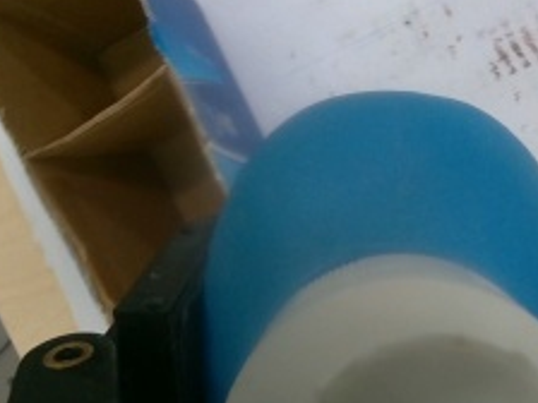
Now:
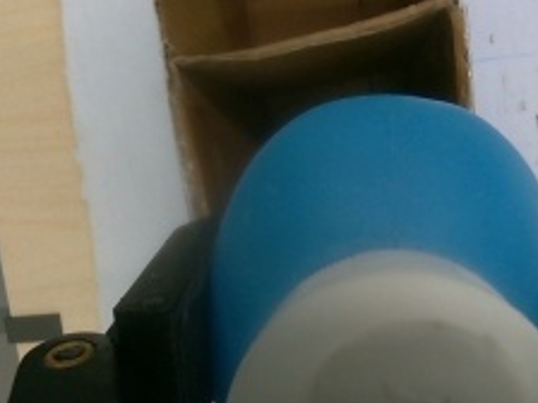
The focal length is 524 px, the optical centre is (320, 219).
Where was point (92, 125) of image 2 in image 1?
[39, 212]
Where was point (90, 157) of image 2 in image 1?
[44, 235]
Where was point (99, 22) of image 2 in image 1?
hidden
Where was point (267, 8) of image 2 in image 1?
[129, 88]
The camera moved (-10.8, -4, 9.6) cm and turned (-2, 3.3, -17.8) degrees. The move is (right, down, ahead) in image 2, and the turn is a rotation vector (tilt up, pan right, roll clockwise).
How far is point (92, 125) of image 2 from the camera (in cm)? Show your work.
Same point in image 1: (39, 212)
Lens distortion: small
Without the rotation = (39, 212) rotated by (2, -3.3, 17.8) degrees = (17, 100)
Disparity in x = 17 - 92 = -75 px
Pixels from centre = 17 - 320 = -303 px
Depth = (focal length * move right - pixels from centre * move ahead) / disparity = (524 * (-10.8) - (-303) * 9.6) / (-75) = (-5659.2 - (-2908.8)) / (-75) = -2750.4 / (-75) = 36.7 cm
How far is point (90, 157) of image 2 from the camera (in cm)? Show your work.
Same point in image 1: (44, 235)
Lens distortion: small
Without the rotation = (44, 235) rotated by (2, -3.3, 17.8) degrees = (16, 124)
Disparity in x = 16 - 90 = -74 px
Pixels from centre = 16 - 320 = -304 px
Depth = (focal length * move right - pixels from centre * move ahead) / disparity = (524 * (-10.8) - (-304) * 9.6) / (-74) = (-5659.2 - (-2918.4)) / (-74) = -2740.8 / (-74) = 37.0 cm
